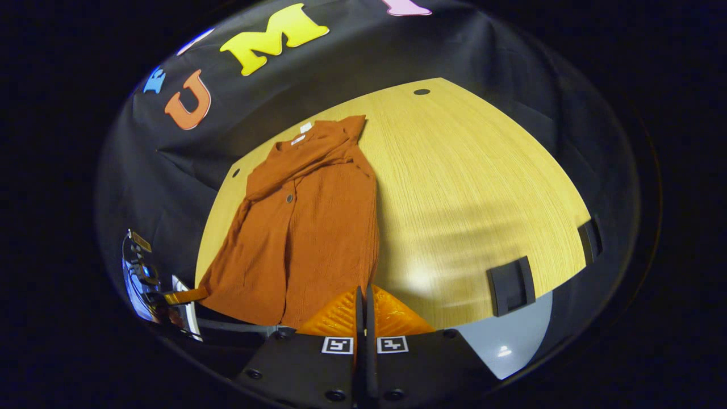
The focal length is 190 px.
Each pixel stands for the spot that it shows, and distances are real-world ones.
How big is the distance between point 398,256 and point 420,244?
3.6 cm

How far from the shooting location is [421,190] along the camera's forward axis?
0.292 meters

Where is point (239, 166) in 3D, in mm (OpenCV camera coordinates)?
(-603, -236, 708)

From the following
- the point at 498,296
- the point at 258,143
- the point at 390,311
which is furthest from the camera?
the point at 258,143

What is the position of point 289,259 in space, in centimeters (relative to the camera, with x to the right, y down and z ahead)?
(-13.3, 10.2, 29.5)

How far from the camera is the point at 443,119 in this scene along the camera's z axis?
368mm

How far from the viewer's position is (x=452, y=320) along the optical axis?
0.172 meters

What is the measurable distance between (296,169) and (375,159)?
19.7 cm

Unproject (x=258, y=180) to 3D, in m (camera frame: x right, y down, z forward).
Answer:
(-0.322, -0.100, 0.484)

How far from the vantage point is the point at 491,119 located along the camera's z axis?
31.1 centimetres

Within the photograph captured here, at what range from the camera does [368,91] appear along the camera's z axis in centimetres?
56.6

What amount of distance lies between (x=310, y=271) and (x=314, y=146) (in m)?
0.354

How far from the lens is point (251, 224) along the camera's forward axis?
0.402m

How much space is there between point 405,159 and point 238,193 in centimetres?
58.3

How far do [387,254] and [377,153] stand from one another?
0.799ft

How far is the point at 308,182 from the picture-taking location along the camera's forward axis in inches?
15.34

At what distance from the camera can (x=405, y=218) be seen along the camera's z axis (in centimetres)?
27.7

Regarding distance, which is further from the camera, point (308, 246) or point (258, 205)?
point (258, 205)

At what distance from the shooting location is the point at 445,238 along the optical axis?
0.775 ft

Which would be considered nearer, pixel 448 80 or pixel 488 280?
pixel 488 280

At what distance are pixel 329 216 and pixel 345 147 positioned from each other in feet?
0.663

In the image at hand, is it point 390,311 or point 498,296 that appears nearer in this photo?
point 390,311

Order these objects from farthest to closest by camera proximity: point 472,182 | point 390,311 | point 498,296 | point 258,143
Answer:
1. point 258,143
2. point 472,182
3. point 498,296
4. point 390,311
